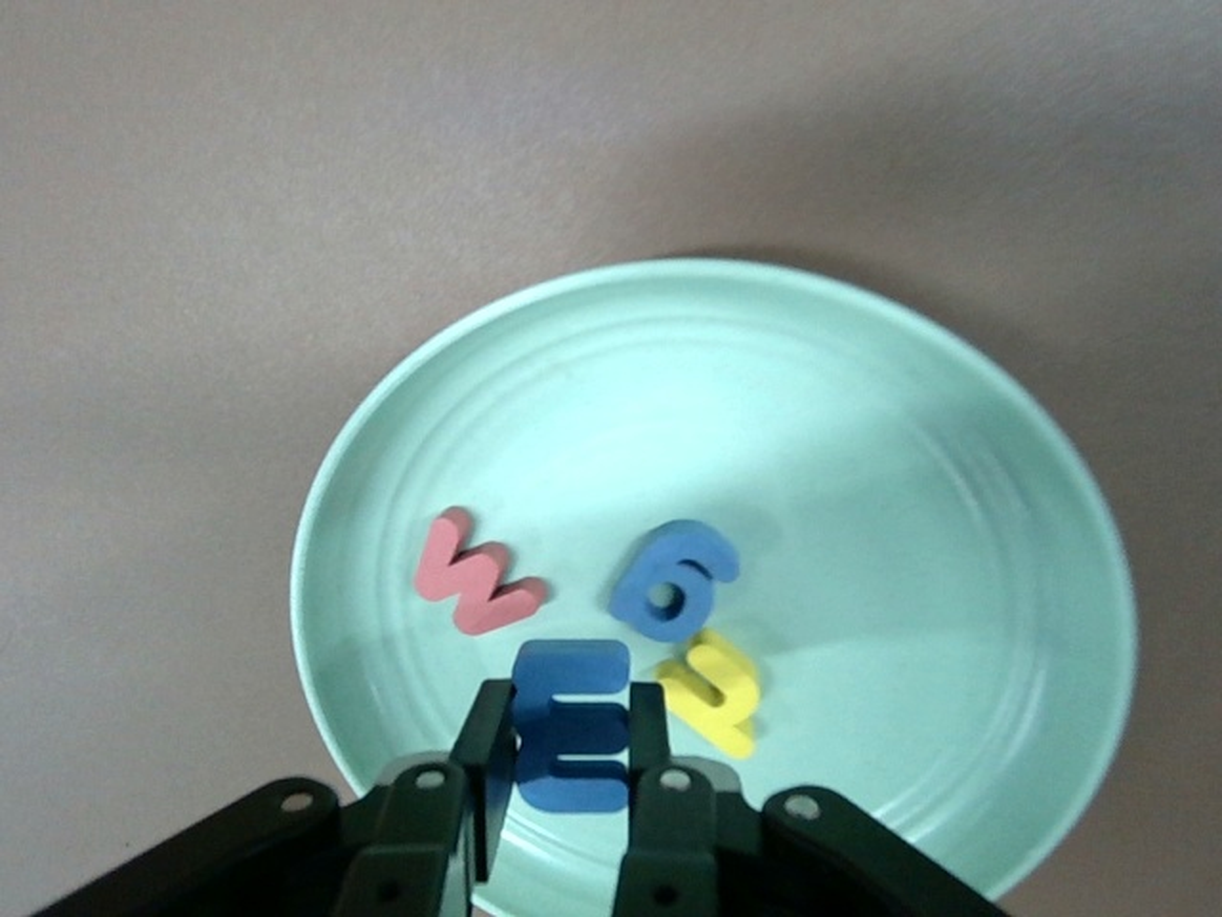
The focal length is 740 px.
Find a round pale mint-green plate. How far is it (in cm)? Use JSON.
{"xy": [927, 606], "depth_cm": 18.6}
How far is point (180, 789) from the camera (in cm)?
25.2
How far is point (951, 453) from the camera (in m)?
0.17
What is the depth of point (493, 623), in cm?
20.0
